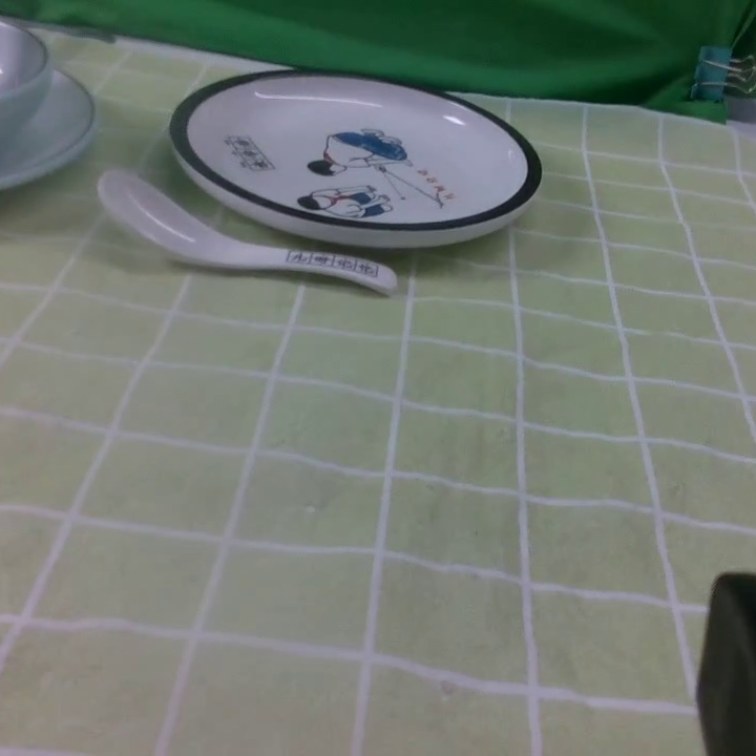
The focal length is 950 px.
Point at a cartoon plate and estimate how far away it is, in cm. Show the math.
Position in the image: (358, 161)
Edges: (170, 133), (536, 188)
Span in the image = sqrt((536 - 170)^2 + (188 - 133)^2) = 370 px
Real span: about 18.1 cm
Distance = focal length * real span / span in the image = 950 * 18.1 / 370 = 46.5 cm
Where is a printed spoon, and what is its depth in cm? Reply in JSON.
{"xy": [148, 213], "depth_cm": 43.0}
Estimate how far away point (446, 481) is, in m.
0.334
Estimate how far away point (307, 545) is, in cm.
30.2
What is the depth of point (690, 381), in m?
0.404
